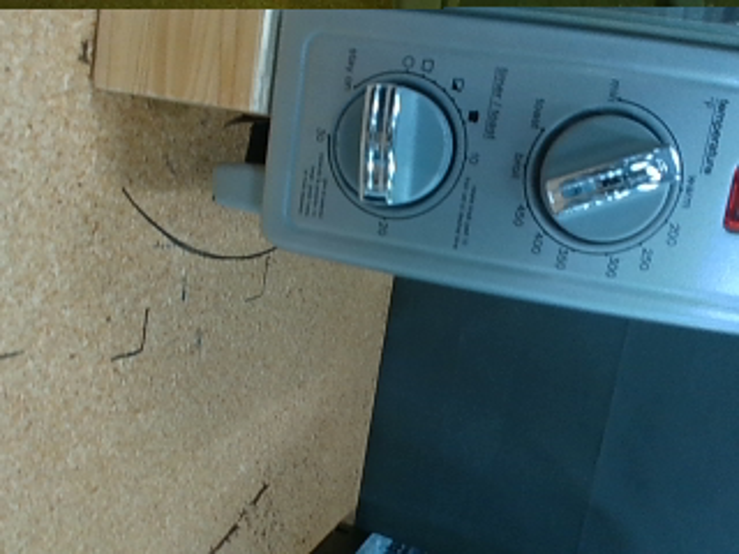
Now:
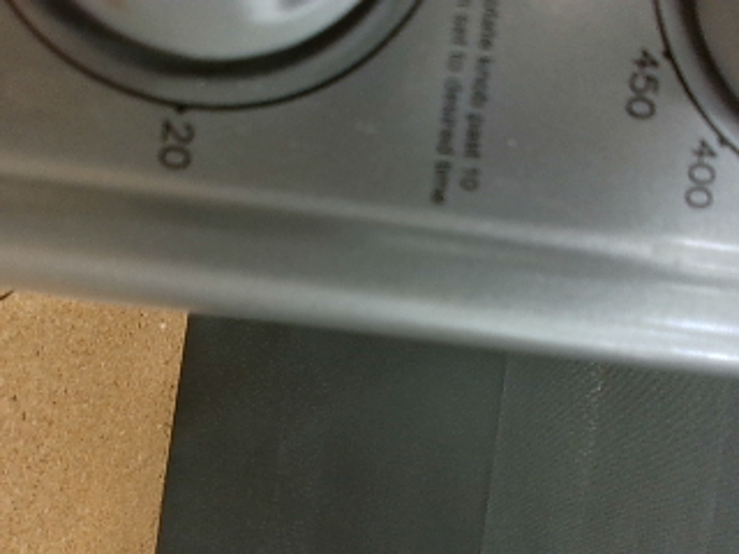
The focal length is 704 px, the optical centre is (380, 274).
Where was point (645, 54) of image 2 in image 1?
[520, 205]
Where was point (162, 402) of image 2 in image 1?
[382, 298]
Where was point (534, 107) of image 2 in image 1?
[485, 221]
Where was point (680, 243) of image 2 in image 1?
[529, 264]
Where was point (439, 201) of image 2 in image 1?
[455, 248]
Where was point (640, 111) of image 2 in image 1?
[518, 223]
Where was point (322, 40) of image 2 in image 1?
[423, 199]
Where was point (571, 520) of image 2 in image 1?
[680, 412]
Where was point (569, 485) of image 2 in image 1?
[681, 387]
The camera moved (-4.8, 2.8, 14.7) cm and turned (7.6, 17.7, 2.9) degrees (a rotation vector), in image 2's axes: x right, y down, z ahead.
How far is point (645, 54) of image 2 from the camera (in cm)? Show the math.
In image 1: (520, 205)
Lens distortion: small
With the camera's turn undone = (520, 205) rotated by (-7.6, -17.7, -2.9) degrees = (299, 298)
Parallax in x = 299 − 645 = -346 px
Pixels from centre = 299 − 380 = -81 px
Depth = (focal length × move right − pixels from centre × move ahead) ÷ parallax = (704 × (-4.8) − (-81) × 14.7) ÷ (-346) = (-3379.2 − (-1190.7)) ÷ (-346) = -2188.5 ÷ (-346) = 6.3 cm
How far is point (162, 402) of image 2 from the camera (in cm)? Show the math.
In image 1: (382, 298)
Lens distortion: small
With the camera's turn undone = (382, 298) rotated by (-7.6, -17.7, -2.9) degrees = (160, 402)
Parallax in x = 160 − 162 = -2 px, too small to triangulate
Depth by eye ≈ 41.1 cm
